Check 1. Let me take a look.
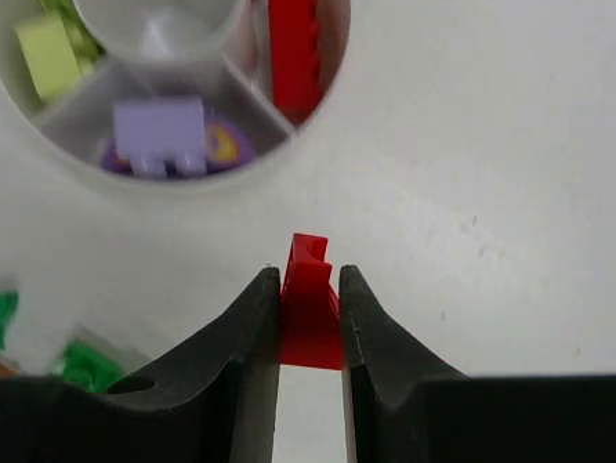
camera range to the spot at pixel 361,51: 31 cm
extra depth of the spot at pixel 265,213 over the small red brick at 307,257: 16 cm
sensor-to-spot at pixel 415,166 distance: 32 cm
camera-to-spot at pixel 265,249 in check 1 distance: 31 cm
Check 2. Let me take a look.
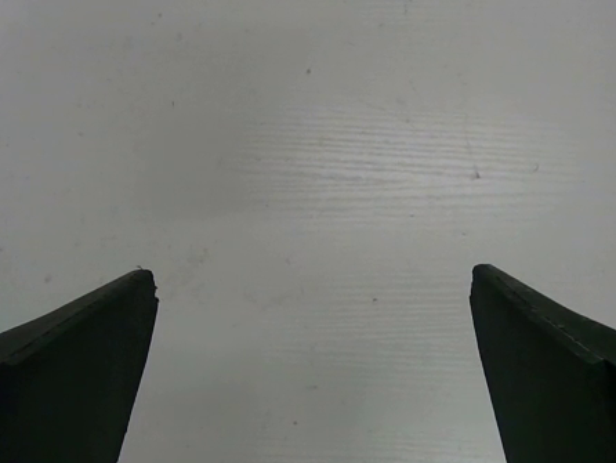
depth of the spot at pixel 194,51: 34 cm
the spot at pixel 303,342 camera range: 33 cm
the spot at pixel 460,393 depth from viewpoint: 33 cm
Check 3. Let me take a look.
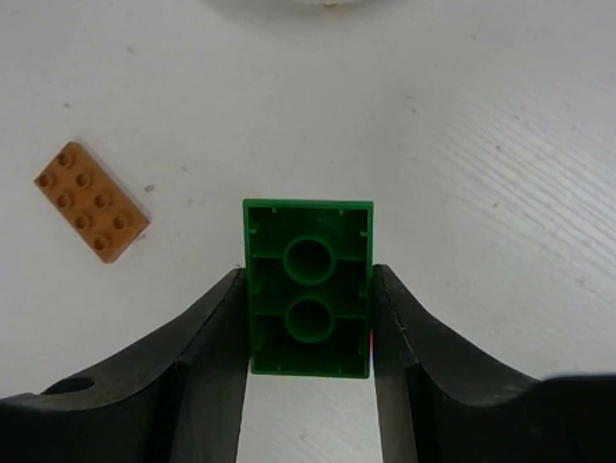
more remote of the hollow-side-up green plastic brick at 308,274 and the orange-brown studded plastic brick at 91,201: the orange-brown studded plastic brick
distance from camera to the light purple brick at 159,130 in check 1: 20 cm
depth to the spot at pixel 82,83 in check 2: 34 cm
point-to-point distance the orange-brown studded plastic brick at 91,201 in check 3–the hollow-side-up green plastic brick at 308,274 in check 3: 20 cm
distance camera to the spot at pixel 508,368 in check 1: 32 cm
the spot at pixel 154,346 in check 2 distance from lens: 33 cm
